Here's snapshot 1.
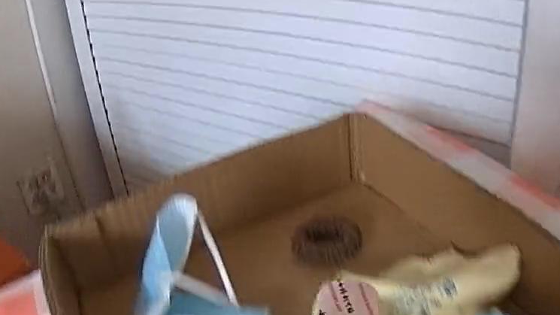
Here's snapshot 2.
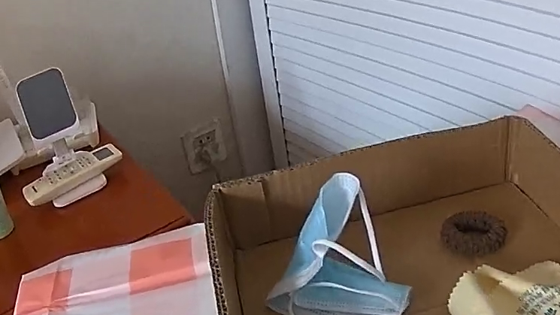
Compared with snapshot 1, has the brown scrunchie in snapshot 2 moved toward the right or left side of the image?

Right

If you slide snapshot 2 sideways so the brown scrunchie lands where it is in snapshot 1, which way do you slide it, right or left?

Left

